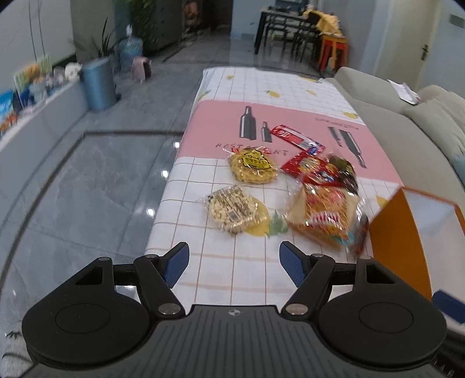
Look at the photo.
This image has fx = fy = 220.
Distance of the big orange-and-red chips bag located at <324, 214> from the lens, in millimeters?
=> The estimated depth of the big orange-and-red chips bag located at <324, 214> from the camera is 296 mm.
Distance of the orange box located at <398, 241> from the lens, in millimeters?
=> The estimated depth of the orange box located at <398, 241> from the camera is 254 mm.
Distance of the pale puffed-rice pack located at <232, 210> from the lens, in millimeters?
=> The estimated depth of the pale puffed-rice pack located at <232, 210> from the camera is 339 mm.
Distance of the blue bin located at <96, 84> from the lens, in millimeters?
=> The estimated depth of the blue bin located at <96, 84> from the camera is 1194 mm.
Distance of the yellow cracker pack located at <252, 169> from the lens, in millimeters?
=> The estimated depth of the yellow cracker pack located at <252, 169> from the camera is 394 mm.
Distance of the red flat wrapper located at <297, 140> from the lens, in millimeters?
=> The estimated depth of the red flat wrapper located at <297, 140> from the camera is 505 mm.
